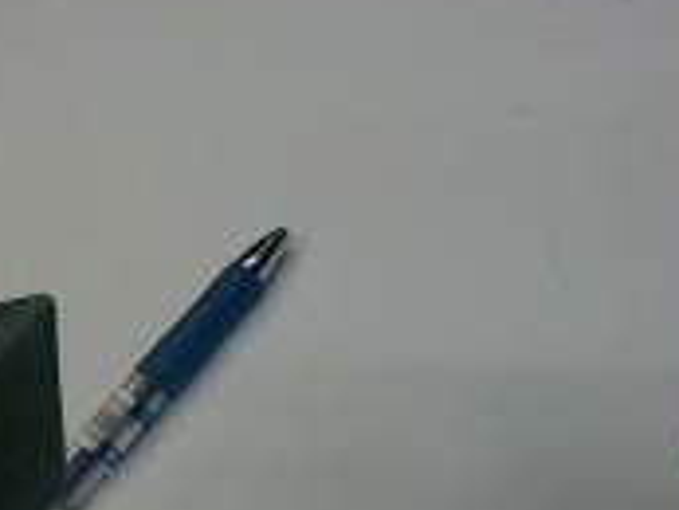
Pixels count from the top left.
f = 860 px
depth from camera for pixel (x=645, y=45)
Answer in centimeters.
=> approx. 23.8 centimeters
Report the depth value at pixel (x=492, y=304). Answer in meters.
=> approx. 0.202 meters
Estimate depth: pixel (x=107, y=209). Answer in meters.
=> approx. 0.262 meters
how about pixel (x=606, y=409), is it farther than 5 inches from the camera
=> yes
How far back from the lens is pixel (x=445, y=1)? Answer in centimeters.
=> approx. 27.5 centimeters
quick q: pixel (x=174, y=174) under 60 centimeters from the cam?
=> yes
